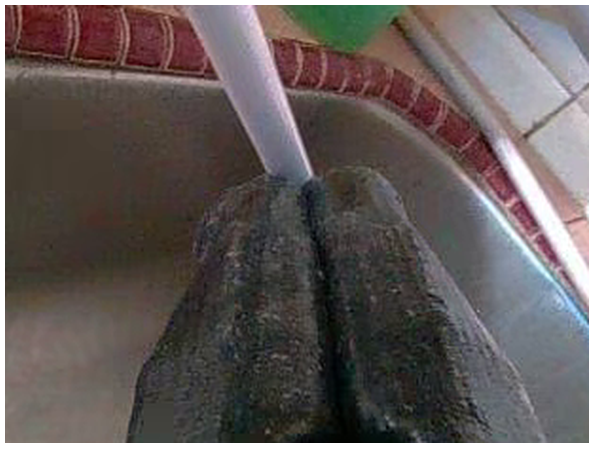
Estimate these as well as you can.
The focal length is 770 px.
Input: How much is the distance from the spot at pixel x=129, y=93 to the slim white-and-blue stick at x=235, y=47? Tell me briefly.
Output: Just about 16.7cm.
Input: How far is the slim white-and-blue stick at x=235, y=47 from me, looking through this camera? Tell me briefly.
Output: Around 7.5cm.
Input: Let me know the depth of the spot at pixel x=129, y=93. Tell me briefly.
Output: Somewhere near 23.3cm.
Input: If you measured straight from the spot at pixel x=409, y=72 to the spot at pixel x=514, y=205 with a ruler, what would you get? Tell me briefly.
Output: Approximately 8.4cm.
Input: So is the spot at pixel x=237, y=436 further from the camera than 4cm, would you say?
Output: Yes
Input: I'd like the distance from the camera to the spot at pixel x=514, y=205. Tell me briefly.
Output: Roughly 38.5cm.
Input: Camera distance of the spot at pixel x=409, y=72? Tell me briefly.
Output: The spot at pixel x=409, y=72 sits about 38.9cm away.
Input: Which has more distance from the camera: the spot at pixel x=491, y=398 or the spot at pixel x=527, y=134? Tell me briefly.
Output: Probably the spot at pixel x=527, y=134.
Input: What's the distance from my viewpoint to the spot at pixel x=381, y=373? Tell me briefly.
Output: Close to 6.4cm.
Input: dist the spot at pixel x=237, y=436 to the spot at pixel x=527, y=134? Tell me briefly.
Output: Estimated: 43.0cm.
